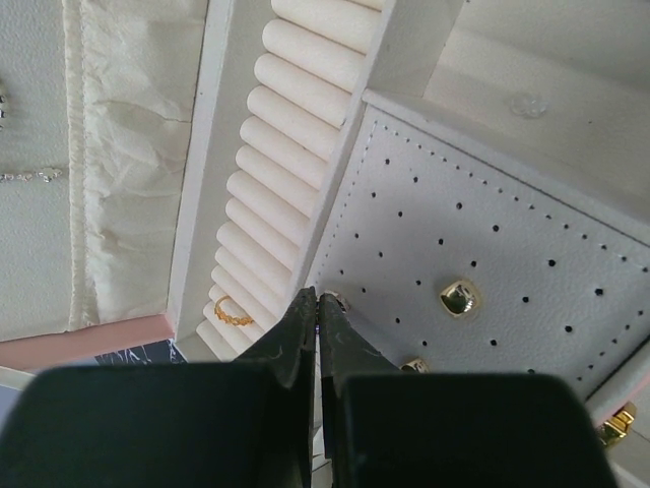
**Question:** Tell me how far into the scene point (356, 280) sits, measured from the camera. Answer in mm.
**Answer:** 144 mm

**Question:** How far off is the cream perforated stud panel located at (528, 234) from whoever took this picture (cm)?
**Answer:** 10.1 cm

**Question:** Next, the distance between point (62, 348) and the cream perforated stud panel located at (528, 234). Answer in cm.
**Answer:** 22.7 cm

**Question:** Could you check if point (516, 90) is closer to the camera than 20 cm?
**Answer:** Yes

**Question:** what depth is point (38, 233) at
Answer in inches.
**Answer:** 7.0 in

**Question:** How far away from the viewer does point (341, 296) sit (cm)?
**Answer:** 14.7 cm

